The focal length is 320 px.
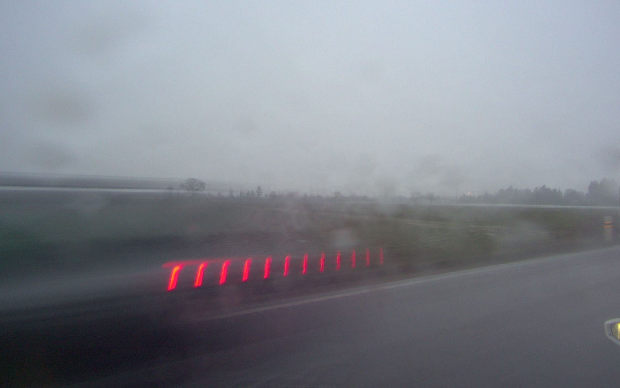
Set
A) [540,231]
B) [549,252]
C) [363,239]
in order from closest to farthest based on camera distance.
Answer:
[363,239]
[549,252]
[540,231]

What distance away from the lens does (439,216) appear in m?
43.7

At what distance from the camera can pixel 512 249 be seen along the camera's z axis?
1052 centimetres

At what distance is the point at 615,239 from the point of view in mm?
13436

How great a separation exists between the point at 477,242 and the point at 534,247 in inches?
412

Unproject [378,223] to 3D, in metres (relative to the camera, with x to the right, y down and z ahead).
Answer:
(0.59, 0.23, 2.84)

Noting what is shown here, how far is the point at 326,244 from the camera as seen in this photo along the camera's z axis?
2.58 m

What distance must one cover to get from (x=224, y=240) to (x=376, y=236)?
1392 millimetres

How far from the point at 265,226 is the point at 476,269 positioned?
6.81m

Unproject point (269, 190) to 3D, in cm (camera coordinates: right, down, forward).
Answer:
(-32, -4, 240)

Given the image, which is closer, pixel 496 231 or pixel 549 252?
pixel 549 252

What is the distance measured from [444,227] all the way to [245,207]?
32044 millimetres

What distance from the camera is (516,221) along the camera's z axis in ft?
113

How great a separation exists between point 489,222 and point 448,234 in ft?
42.5

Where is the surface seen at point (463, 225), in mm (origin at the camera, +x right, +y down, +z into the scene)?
(15221, 2776, 31928)

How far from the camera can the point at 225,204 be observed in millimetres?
2384

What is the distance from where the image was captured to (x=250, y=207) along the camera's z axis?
7.24 feet

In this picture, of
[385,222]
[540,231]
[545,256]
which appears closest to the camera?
[385,222]

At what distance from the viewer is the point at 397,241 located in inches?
113

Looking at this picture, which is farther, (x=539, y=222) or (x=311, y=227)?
(x=539, y=222)

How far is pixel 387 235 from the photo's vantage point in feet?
9.67

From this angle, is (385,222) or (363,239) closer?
(363,239)

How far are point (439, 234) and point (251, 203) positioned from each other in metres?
26.2
